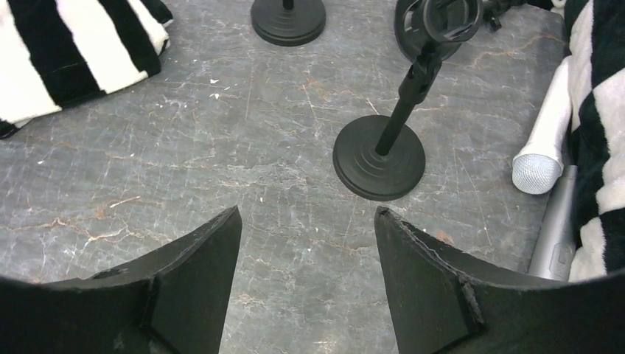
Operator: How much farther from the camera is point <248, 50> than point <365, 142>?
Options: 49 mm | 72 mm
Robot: 72 mm
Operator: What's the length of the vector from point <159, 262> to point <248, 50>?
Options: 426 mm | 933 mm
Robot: 426 mm
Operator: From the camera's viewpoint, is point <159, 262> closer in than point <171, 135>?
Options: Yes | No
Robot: Yes
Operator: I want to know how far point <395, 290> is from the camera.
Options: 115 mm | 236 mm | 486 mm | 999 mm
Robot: 115 mm
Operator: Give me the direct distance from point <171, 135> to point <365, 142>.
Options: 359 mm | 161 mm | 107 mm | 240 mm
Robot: 240 mm
